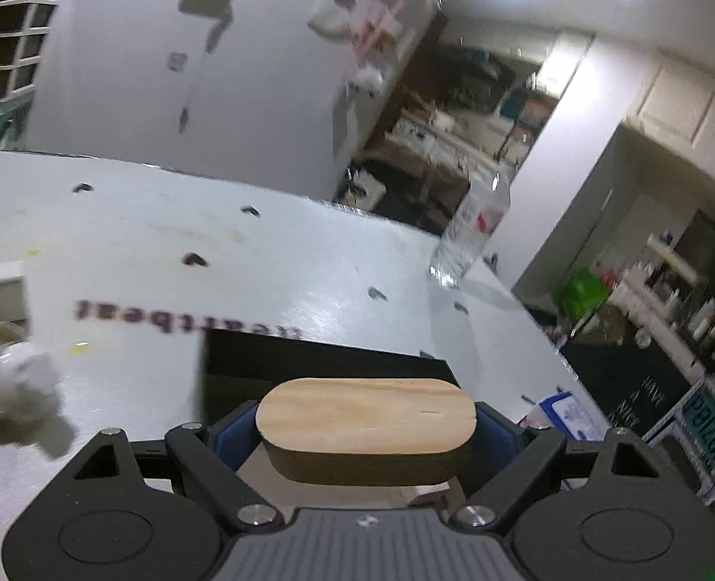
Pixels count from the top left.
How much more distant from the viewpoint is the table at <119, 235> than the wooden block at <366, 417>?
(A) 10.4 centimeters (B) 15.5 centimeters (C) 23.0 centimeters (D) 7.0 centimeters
(C) 23.0 centimeters
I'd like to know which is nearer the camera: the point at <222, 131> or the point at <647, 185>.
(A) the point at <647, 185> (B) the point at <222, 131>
(B) the point at <222, 131>
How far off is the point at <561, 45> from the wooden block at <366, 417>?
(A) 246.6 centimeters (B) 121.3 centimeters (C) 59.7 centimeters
(A) 246.6 centimeters
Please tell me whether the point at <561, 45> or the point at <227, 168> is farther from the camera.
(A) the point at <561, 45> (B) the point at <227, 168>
(A) the point at <561, 45>
